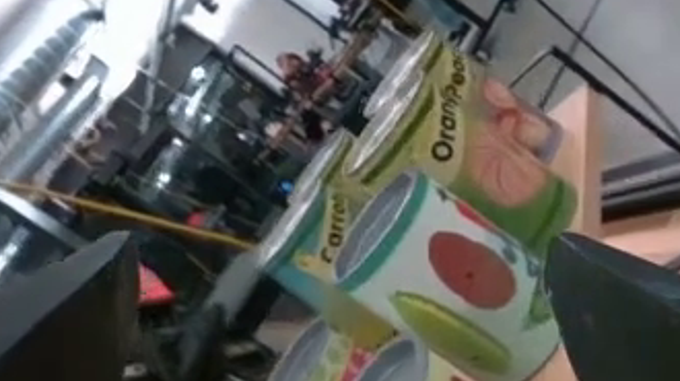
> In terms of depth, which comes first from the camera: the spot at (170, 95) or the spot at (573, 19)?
the spot at (573, 19)
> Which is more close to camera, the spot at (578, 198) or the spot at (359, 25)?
The spot at (578, 198) is closer to the camera.
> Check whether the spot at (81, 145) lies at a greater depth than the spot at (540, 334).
yes
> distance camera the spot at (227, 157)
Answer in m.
4.47 m.
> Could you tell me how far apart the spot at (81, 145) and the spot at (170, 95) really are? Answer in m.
~0.68 m
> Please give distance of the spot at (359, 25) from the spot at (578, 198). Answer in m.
~4.24 m
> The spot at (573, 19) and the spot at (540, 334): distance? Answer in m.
Around 3.63 m, point to point.
